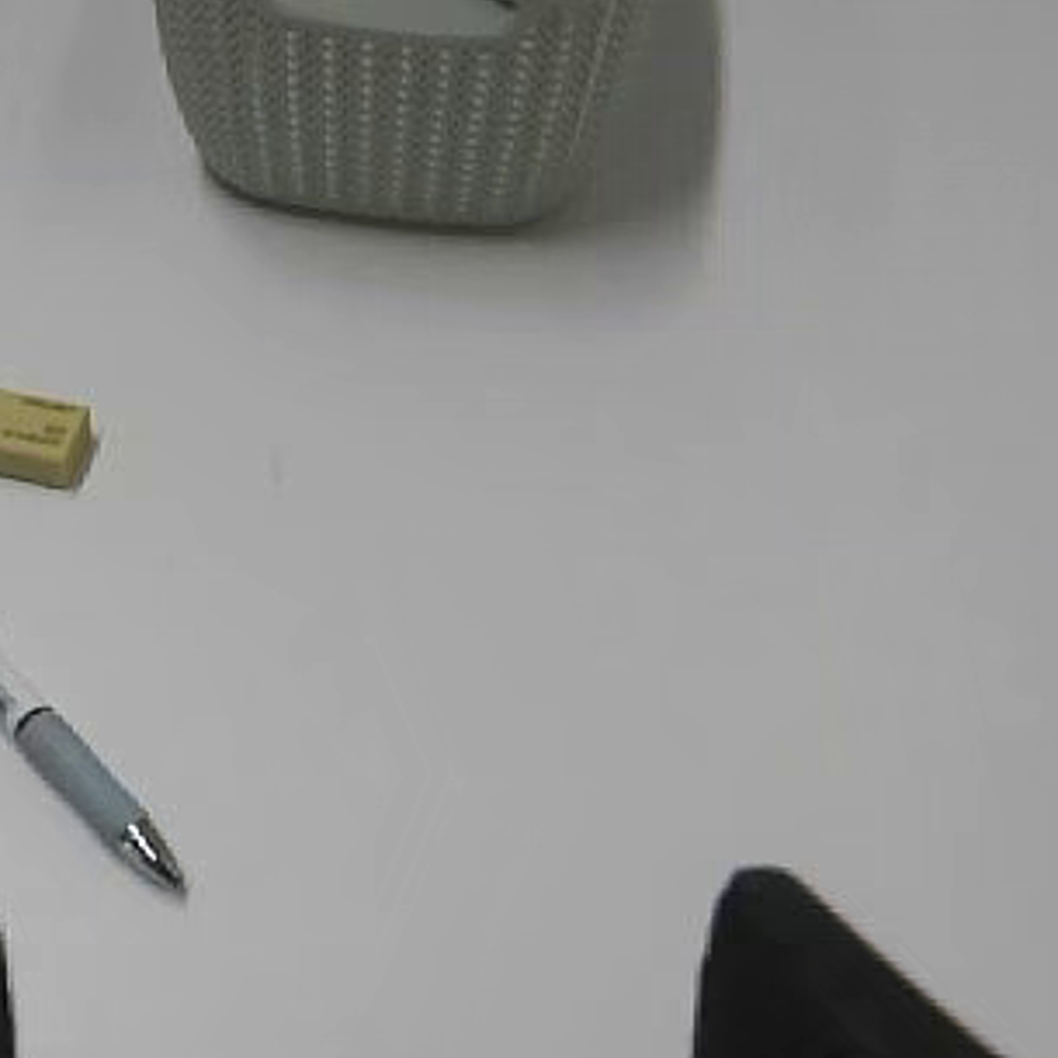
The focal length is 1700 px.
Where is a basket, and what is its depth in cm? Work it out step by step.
Pixel: (411, 78)
Edges: (164, 62), (636, 62)
Size in the image = 636 - 164 = 472 px
Real size ≈ 13.3 cm
Distance = focal length · real size / size in the image = 1700 · 13.3 / 472 = 47.9 cm
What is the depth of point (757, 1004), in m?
0.11
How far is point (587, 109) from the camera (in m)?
0.48
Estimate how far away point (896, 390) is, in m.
0.48
